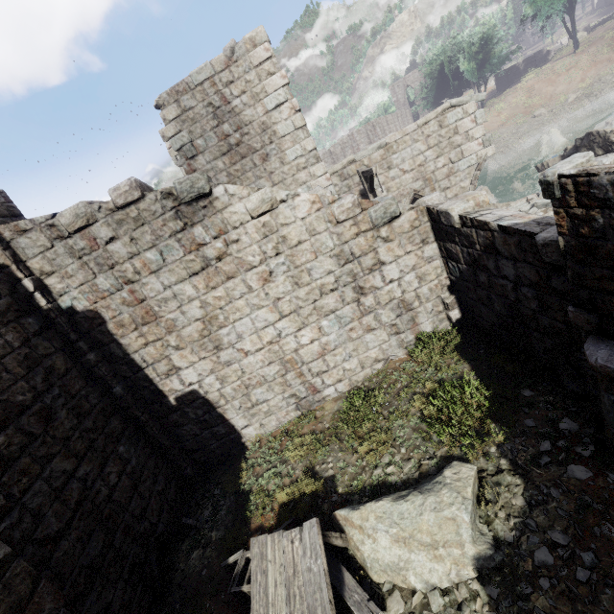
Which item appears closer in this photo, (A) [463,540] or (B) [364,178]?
(A) [463,540]

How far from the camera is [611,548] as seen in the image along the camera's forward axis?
348 centimetres

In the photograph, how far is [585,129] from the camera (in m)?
23.8

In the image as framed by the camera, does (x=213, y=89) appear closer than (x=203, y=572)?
No

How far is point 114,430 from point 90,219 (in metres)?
4.74

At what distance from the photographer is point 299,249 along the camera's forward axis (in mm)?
7156

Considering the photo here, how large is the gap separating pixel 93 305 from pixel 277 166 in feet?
24.1

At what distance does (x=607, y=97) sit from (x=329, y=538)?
1635 inches

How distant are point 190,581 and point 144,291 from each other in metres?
6.05

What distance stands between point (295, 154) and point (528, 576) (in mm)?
11422

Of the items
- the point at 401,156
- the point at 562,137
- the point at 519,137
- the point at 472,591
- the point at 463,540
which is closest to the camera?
the point at 472,591

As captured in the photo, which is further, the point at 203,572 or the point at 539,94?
the point at 539,94

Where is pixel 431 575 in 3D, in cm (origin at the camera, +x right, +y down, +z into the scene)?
(166, 357, 409)

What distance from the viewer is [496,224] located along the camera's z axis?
5.09 meters

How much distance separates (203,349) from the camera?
762cm

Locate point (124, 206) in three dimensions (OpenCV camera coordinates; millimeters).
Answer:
(-3830, -2101, 6434)

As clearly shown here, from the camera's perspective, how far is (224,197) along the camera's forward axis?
261 inches

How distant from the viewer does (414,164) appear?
11766 mm

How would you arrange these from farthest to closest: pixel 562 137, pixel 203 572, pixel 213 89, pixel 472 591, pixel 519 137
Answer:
pixel 519 137 → pixel 562 137 → pixel 213 89 → pixel 203 572 → pixel 472 591

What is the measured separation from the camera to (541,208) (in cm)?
1159

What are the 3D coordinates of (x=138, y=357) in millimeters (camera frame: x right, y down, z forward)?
(-4118, 1232, 7508)

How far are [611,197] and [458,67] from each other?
2008 inches

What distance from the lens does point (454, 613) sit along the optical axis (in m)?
3.73
